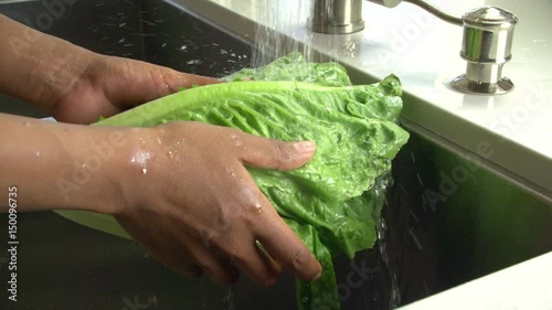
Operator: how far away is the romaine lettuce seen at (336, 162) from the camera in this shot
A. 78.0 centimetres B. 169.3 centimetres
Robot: A.
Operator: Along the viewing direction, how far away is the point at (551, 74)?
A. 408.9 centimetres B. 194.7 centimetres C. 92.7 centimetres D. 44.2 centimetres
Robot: C.
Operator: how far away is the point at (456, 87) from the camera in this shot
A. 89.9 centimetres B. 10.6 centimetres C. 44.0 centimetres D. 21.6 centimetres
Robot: A.
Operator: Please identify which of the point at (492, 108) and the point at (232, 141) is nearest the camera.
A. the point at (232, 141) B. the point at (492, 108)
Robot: A.
